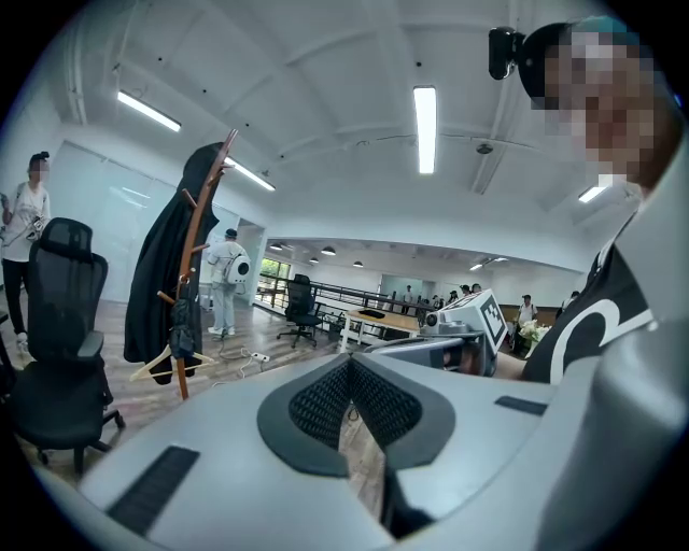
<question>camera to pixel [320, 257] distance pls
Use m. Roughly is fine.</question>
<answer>5.34 m.</answer>
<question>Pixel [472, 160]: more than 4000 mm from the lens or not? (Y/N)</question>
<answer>N.</answer>
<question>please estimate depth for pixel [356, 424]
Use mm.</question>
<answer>1075 mm.</answer>
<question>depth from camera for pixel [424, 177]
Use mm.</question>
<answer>2926 mm.</answer>
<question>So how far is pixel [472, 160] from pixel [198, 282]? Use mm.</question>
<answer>3816 mm.</answer>
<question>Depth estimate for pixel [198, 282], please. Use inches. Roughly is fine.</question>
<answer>23 in.</answer>
